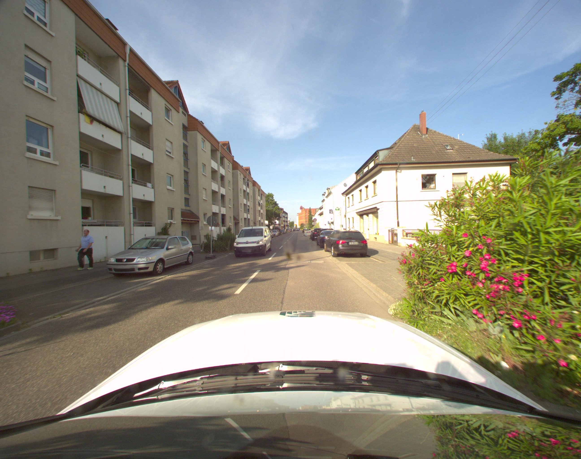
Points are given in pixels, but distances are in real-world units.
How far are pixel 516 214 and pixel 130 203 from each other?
16.9 m

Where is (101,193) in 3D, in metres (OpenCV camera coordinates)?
(-10.37, -1.85, 11.71)

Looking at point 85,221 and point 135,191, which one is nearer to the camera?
point 85,221

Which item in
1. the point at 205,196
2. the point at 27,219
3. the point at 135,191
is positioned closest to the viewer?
the point at 27,219

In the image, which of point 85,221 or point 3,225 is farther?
point 85,221

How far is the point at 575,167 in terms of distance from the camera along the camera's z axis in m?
2.70

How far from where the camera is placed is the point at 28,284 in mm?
6807

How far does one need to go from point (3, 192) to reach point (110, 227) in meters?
4.60

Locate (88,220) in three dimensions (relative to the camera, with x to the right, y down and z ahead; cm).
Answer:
(-1156, -42, 1220)

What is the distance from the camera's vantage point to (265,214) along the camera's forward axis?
7019cm

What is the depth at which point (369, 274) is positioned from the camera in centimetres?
696

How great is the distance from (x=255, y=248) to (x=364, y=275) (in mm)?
7267

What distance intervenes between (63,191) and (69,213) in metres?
0.98

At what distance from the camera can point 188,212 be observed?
73.6 ft

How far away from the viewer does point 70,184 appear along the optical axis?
33.0ft

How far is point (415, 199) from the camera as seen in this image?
757 inches

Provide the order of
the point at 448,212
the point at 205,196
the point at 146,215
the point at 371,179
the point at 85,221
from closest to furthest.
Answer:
the point at 448,212 < the point at 85,221 < the point at 146,215 < the point at 371,179 < the point at 205,196

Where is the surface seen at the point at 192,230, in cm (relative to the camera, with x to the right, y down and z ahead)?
(-1088, 18, 2313)

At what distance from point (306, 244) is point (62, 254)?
15.7 m

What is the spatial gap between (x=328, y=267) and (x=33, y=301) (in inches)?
324

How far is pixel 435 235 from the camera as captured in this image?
2998 millimetres

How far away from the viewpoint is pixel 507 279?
2637mm
